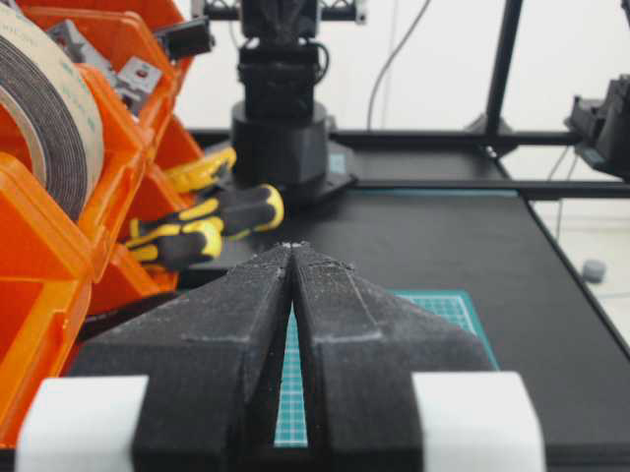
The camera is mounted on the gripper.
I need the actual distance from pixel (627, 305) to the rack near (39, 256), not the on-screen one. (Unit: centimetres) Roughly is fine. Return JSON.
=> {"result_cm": 202}
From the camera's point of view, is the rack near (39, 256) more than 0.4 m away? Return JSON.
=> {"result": false}
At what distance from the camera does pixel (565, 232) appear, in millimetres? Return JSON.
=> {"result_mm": 2270}
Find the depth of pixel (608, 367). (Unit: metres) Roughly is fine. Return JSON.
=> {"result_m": 0.55}
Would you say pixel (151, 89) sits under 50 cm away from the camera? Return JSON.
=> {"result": true}
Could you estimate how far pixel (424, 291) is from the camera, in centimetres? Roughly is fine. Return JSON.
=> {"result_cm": 64}
